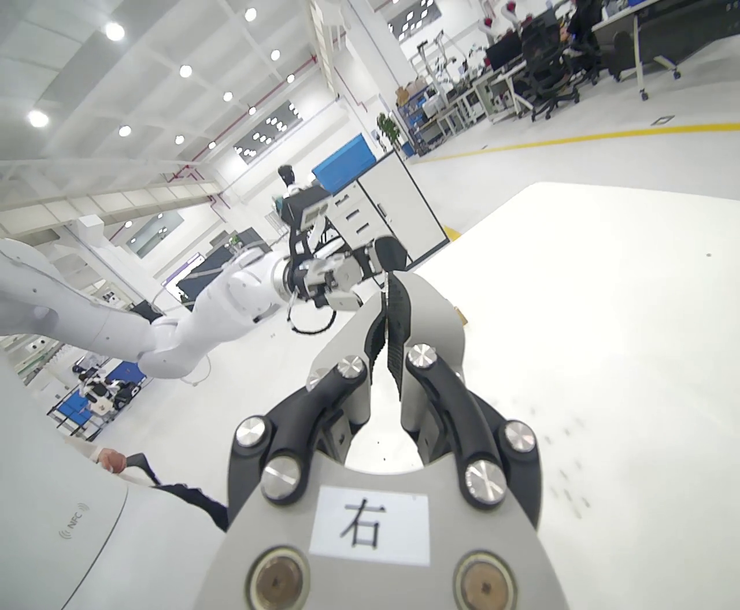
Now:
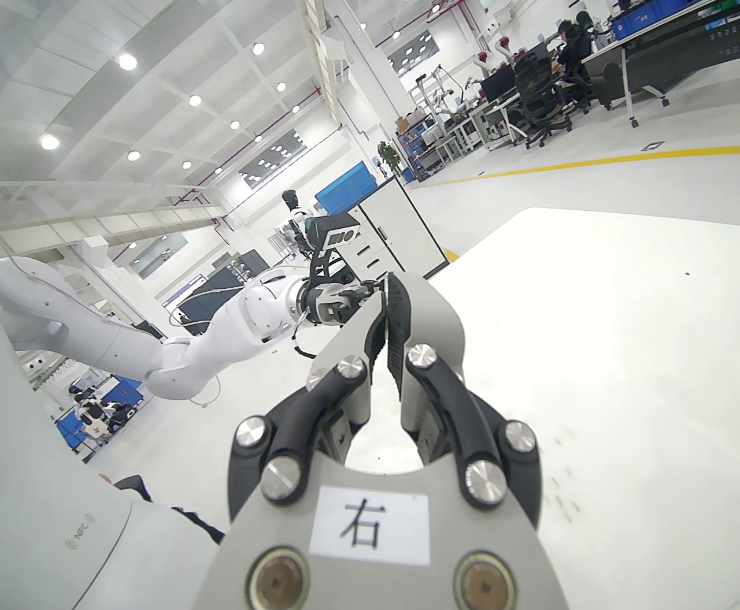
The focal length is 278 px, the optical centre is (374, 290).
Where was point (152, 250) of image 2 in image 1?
[148, 229]
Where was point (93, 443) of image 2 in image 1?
[100, 421]
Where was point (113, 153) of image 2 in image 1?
[103, 128]
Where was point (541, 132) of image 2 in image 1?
[548, 104]
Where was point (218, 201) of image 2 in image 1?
[213, 177]
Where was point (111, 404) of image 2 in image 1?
[115, 382]
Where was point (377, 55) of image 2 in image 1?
[377, 20]
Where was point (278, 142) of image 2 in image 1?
[273, 115]
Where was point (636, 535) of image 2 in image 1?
[648, 533]
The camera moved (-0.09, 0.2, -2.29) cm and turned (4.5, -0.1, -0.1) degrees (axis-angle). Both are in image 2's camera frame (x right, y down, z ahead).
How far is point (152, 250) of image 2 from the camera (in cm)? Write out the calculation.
Same point in image 1: (148, 229)
Lens distortion: too large to triangulate
Estimated depth ≈ 587.4 cm
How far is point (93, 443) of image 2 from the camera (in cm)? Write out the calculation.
Same point in image 1: (100, 421)
Lens distortion: too large to triangulate
Estimated depth ≈ 444.8 cm
